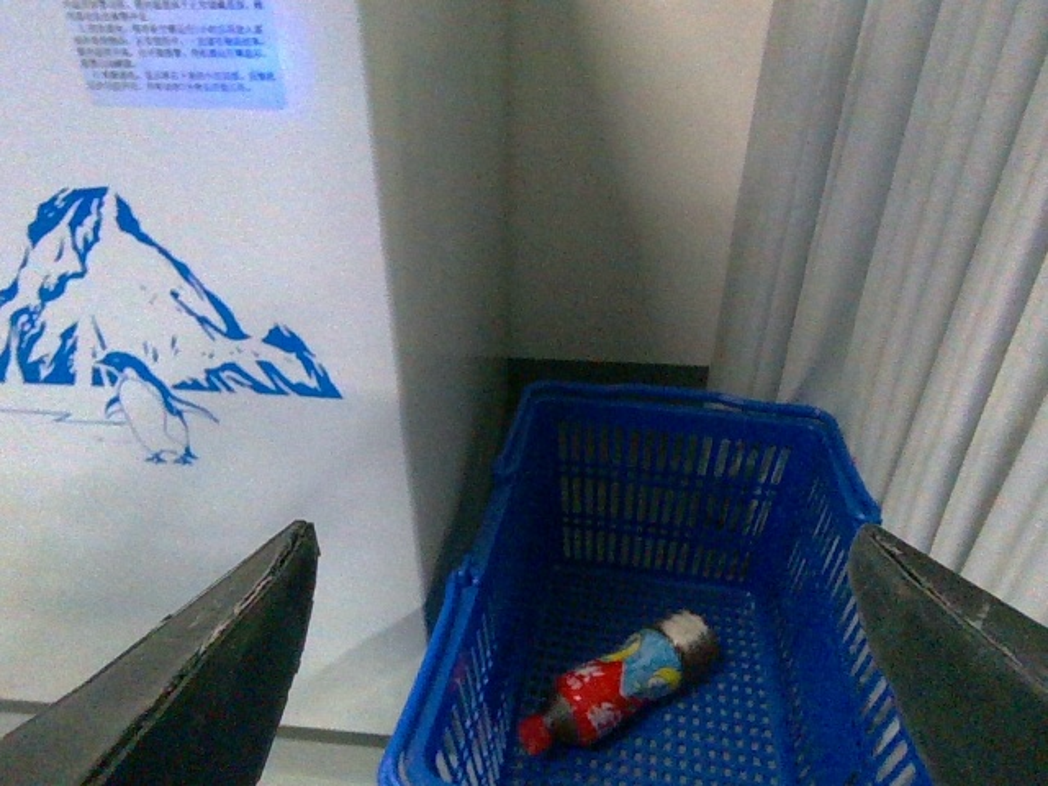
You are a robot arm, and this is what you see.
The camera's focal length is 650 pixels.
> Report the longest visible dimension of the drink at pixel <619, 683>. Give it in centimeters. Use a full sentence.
The length of the drink at pixel <619, 683> is about 22.1 centimeters.
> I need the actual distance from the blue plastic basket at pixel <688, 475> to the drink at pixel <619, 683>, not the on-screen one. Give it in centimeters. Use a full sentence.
The actual distance between the blue plastic basket at pixel <688, 475> and the drink at pixel <619, 683> is close to 22.8 centimeters.
